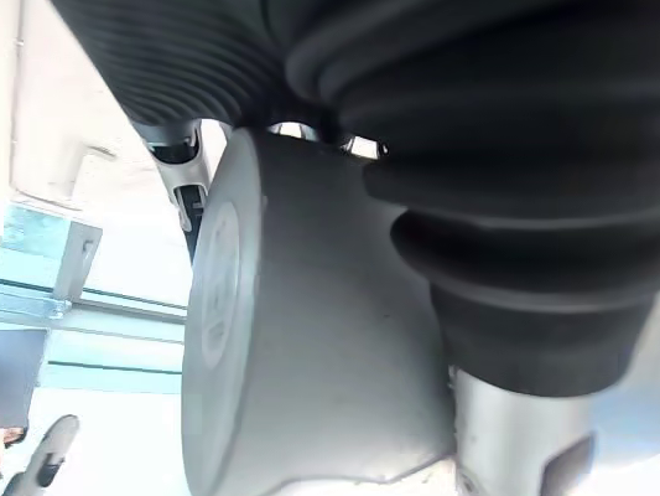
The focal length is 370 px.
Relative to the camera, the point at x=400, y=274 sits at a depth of 76 mm.
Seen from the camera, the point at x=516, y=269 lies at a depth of 52 mm.
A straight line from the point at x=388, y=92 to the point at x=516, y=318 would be 38 mm long.
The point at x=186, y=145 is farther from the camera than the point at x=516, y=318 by 60 mm.
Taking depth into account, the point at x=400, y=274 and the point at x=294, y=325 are 24 mm apart.
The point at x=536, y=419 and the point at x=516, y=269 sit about 30 mm from each other.
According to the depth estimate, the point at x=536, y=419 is 63 mm from the camera.
